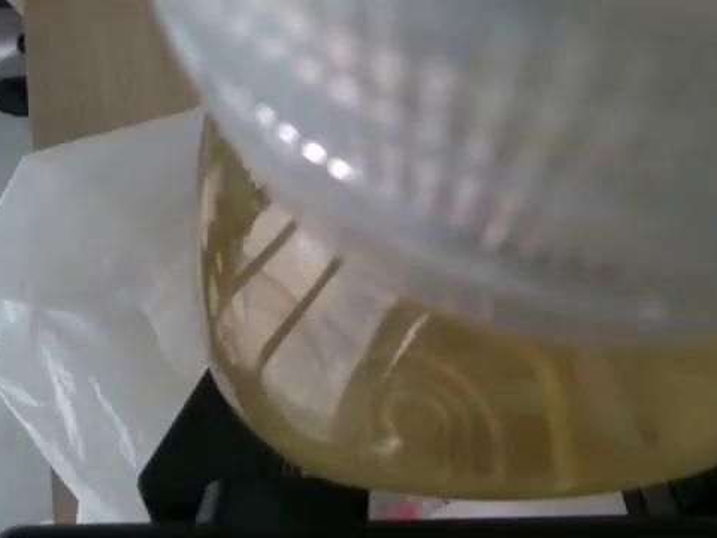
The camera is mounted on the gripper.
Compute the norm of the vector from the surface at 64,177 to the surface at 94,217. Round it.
2cm
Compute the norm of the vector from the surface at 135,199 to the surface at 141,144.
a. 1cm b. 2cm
b.
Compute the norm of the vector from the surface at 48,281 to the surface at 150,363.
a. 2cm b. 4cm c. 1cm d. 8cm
b.
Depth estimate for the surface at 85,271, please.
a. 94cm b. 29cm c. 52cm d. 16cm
d.
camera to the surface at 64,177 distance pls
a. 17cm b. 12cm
a.
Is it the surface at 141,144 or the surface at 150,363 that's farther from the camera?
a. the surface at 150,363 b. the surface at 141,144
b.
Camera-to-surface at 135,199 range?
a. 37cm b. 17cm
b.
